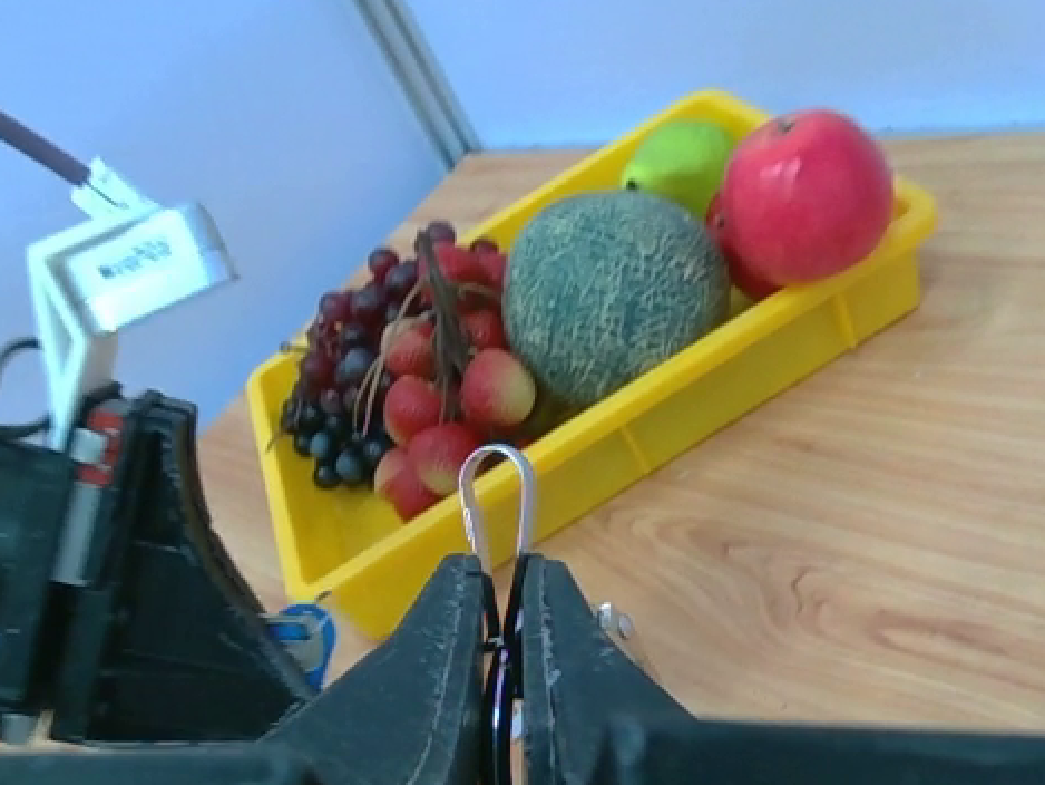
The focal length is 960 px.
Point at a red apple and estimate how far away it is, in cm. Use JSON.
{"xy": [807, 201], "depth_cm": 41.7}
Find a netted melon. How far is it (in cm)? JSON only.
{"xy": [618, 286], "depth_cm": 45.8}
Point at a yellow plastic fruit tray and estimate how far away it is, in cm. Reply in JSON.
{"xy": [362, 558], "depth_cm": 46.7}
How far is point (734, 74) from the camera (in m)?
0.689
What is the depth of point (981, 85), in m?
0.584
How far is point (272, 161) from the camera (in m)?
0.816
